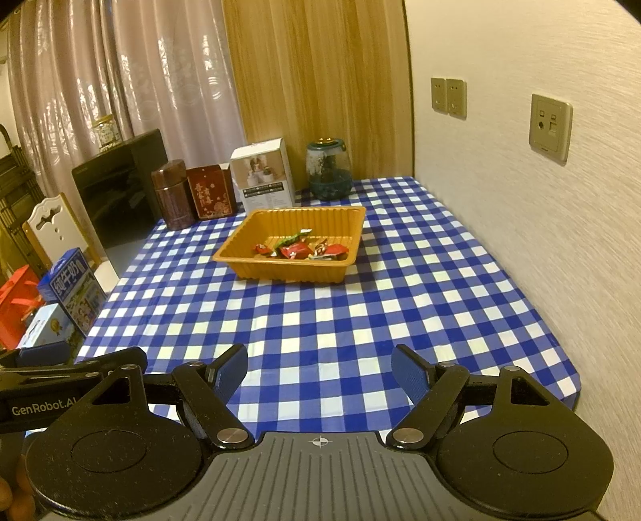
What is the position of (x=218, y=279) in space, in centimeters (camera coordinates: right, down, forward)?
(-21.2, 0.5, 60.5)

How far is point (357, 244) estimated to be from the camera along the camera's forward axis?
52.4 cm

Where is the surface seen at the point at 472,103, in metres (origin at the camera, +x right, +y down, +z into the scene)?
(0.313, -0.356, 0.480)

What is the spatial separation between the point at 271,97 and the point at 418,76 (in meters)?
0.424

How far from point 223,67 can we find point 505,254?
5.248 ft

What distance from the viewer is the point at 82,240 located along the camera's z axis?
1.315 m

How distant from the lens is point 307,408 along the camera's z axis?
1.160ft

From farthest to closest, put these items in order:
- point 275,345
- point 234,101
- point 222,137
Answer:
point 222,137 → point 234,101 → point 275,345

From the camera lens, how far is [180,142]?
151.5 cm

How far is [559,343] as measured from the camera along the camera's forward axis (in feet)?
1.160

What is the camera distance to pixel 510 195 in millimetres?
446

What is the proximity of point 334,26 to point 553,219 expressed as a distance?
0.732 meters

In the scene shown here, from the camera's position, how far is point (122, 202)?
0.934 m

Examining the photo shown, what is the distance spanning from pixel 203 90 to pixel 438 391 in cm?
182.8

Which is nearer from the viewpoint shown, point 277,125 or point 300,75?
point 300,75

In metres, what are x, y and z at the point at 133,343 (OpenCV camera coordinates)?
(-0.347, 0.124, 0.472)

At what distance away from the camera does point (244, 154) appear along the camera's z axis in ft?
2.337

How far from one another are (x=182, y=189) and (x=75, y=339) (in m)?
0.679

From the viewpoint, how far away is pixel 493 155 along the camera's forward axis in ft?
1.537

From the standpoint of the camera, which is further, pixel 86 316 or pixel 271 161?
pixel 86 316

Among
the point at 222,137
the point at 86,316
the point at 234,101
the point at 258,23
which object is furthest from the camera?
the point at 222,137

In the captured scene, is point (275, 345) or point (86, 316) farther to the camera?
point (86, 316)
